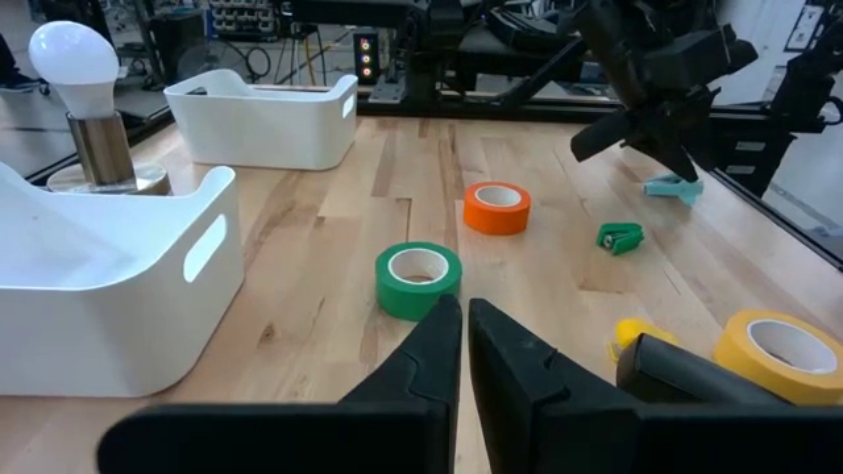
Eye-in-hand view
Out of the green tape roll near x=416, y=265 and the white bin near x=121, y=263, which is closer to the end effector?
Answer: green tape roll
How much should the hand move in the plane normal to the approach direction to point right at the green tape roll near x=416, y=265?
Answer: left 0.017 m and down 0.070 m
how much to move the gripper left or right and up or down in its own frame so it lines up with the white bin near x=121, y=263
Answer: left 0.241 m and down 0.070 m
